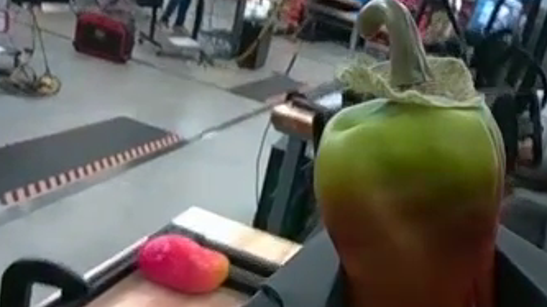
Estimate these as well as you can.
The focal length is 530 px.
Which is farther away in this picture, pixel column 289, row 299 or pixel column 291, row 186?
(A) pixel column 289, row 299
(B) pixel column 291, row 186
(B)
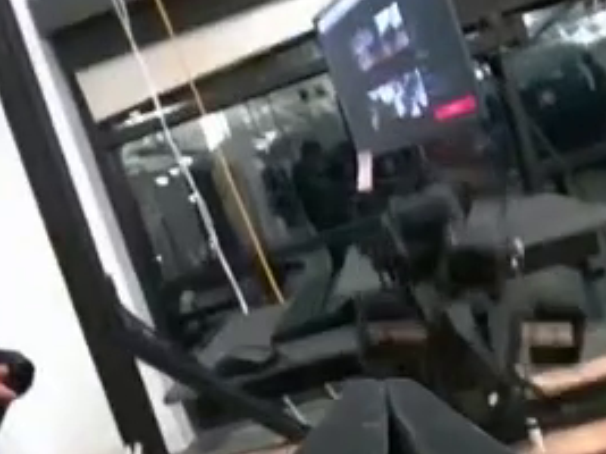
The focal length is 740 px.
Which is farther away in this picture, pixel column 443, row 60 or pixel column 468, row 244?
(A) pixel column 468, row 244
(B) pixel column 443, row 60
(B)
